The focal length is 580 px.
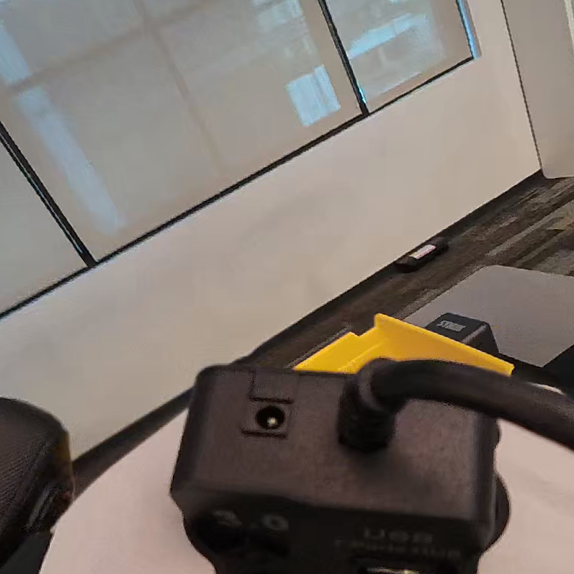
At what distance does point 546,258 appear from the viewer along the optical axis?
8.342 ft

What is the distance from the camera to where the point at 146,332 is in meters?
2.885

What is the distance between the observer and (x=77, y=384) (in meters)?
2.796

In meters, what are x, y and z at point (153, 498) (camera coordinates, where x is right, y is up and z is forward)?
(-0.022, -0.035, 0.094)

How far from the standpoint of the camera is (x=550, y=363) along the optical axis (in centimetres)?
54.8

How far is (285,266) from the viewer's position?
10.139ft

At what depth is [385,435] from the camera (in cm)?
7.5

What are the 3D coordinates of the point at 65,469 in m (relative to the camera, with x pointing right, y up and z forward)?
(-0.059, -0.050, 0.157)

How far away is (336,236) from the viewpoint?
317.6cm

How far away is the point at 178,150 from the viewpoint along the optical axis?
2944 mm

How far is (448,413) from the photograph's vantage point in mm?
79

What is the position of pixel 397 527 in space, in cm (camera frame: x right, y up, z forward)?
(1.5, -3.3, 7.4)
